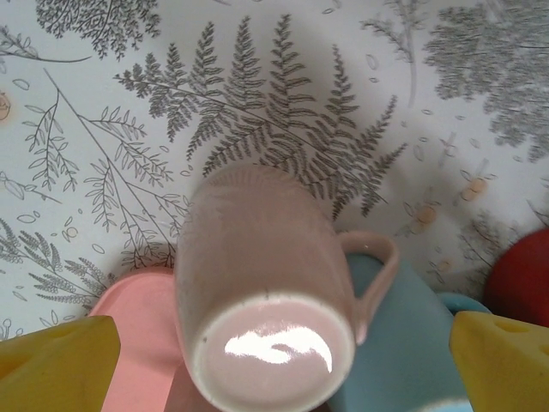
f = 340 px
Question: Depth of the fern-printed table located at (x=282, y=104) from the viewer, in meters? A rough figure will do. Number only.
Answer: 0.18

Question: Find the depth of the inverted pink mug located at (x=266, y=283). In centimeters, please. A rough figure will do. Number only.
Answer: 10

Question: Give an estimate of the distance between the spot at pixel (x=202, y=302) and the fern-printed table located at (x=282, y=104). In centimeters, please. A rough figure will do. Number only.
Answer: 12

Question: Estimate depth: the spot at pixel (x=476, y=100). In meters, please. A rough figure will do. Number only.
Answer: 0.19

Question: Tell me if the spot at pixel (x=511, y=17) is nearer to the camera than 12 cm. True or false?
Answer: False.

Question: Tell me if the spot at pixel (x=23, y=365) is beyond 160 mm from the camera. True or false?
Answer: False.

